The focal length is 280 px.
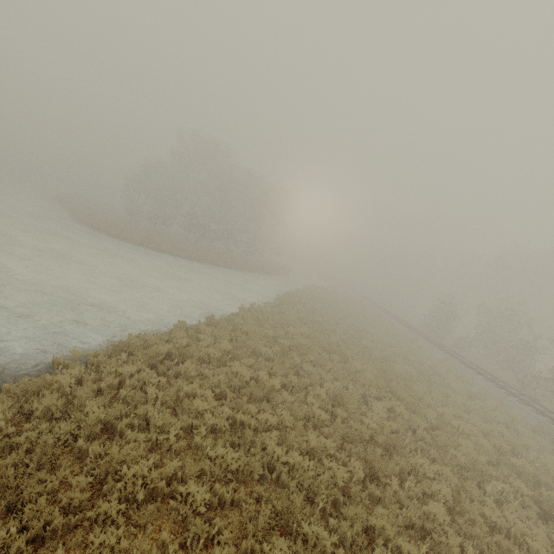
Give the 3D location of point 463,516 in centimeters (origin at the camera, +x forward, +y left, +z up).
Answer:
(681, -459, -589)

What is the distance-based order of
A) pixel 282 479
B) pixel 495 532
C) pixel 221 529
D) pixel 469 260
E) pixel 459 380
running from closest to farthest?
pixel 221 529 < pixel 282 479 < pixel 495 532 < pixel 459 380 < pixel 469 260

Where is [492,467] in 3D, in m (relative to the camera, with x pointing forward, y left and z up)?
(9.44, -7.33, -6.47)

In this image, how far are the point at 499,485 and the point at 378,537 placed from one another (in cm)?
570

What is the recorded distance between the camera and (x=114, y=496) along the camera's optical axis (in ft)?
14.7

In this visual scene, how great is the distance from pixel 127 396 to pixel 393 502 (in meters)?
6.86

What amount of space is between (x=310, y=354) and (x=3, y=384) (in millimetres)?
11005

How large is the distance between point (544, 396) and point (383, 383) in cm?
1773

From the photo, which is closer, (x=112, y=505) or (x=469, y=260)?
(x=112, y=505)

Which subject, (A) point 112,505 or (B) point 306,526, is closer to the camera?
(A) point 112,505

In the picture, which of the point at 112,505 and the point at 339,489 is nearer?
the point at 112,505

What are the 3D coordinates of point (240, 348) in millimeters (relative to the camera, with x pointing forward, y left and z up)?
(11844, 1573, -3053)

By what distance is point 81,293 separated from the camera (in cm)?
1327

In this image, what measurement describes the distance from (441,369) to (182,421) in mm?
20056

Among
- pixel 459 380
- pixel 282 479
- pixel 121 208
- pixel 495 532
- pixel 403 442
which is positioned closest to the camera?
pixel 282 479

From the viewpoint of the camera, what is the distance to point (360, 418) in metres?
9.85

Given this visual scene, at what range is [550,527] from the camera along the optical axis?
7473 mm

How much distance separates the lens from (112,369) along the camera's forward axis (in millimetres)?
7555

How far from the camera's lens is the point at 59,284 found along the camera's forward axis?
529 inches

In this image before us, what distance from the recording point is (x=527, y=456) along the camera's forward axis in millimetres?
11172

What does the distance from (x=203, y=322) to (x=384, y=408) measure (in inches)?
334
